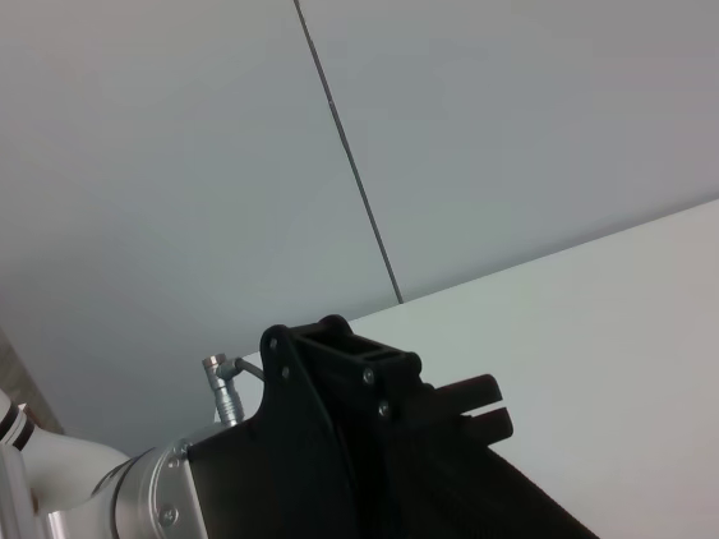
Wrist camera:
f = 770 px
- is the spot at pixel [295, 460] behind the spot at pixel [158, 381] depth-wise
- no
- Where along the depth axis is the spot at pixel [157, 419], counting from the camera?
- 0.846 m
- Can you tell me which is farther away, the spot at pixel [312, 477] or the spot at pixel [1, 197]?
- the spot at pixel [1, 197]
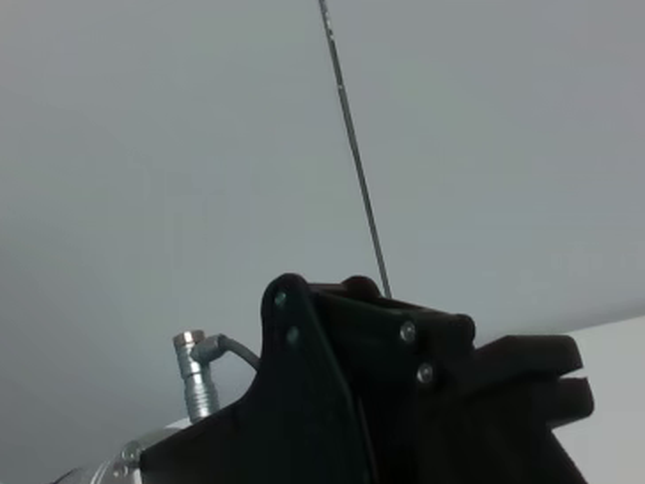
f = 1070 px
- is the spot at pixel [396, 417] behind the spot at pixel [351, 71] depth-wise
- no
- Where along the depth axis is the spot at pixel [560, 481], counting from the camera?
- 0.183 m
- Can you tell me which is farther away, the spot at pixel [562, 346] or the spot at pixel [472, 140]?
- the spot at pixel [472, 140]
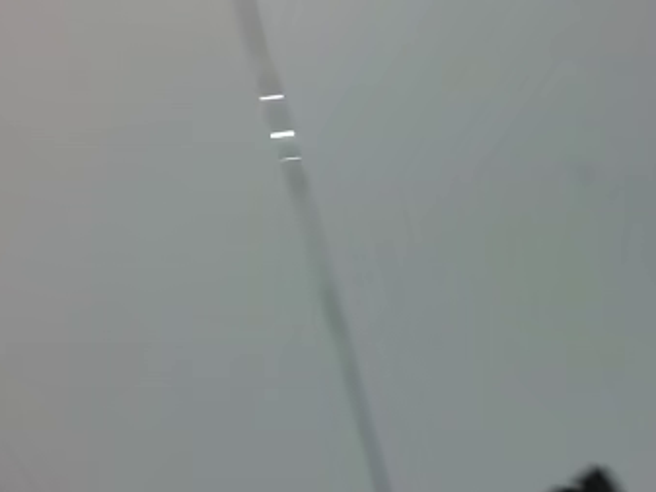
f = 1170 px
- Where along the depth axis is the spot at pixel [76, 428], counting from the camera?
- 0.916 m
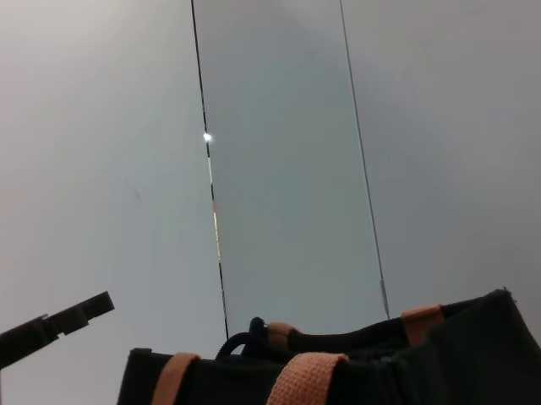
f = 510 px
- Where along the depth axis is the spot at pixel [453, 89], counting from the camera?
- 0.632 m
